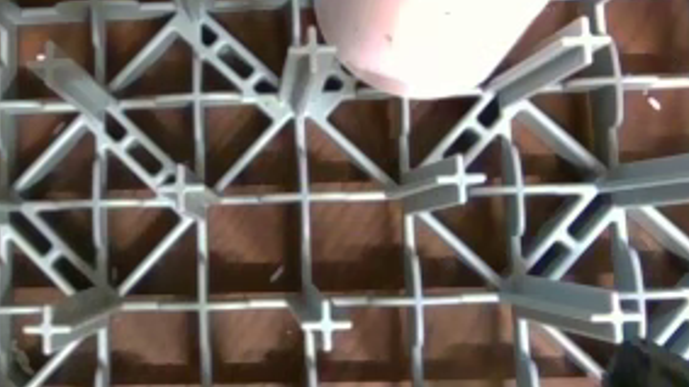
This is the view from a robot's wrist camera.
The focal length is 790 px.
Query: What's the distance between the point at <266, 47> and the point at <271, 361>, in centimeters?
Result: Straight line: 11.8 cm.
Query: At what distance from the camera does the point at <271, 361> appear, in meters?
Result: I'd say 0.300 m.
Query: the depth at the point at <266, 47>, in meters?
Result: Roughly 0.302 m from the viewpoint.
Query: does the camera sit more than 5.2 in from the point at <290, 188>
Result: Yep
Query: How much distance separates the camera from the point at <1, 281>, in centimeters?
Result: Around 27.4 cm.
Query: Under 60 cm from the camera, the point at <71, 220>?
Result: Yep
